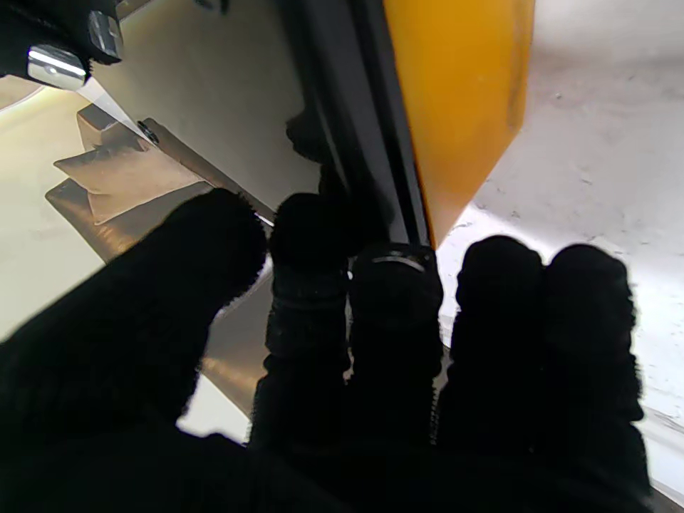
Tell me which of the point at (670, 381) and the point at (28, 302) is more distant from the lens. the point at (28, 302)
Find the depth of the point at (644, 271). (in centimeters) 14.0 centimeters
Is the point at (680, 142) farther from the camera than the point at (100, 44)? nope
